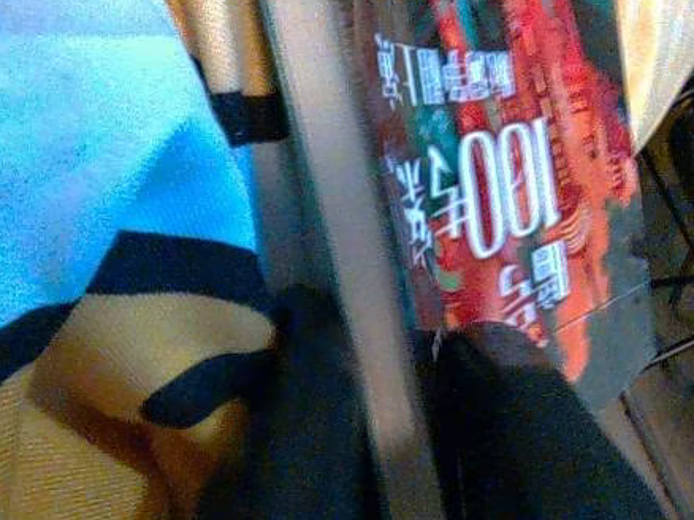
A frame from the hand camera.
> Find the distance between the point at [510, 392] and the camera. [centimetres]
7.4 centimetres
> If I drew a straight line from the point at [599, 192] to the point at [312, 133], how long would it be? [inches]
4.0 inches
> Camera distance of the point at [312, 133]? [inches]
3.5 inches
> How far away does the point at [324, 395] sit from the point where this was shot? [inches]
3.0 inches
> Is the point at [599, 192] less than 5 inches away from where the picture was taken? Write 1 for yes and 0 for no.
0
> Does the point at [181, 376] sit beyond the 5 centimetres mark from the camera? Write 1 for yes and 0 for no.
1
